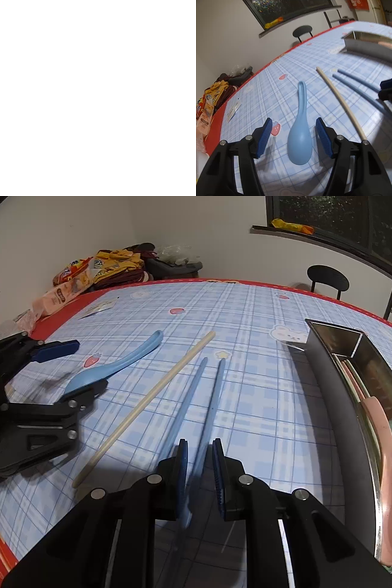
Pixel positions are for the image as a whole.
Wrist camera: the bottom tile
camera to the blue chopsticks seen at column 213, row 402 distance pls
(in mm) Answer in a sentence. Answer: From the viewpoint of this photo, the blue chopsticks seen at column 213, row 402 is 160 millimeters away.
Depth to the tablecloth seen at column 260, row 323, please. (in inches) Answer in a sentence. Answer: The camera is separated from the tablecloth seen at column 260, row 323 by 9.7 inches.
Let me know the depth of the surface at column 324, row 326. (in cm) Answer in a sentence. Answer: The range from the camera to the surface at column 324, row 326 is 16.8 centimeters.
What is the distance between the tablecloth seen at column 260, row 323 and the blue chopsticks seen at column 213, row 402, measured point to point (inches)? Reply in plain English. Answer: Straight-line distance, the tablecloth seen at column 260, row 323 to the blue chopsticks seen at column 213, row 402: 6.4 inches.
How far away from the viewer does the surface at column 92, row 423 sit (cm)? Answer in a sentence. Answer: From where the picture was taken, the surface at column 92, row 423 is about 15.5 centimeters away.
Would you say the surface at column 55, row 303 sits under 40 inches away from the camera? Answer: yes
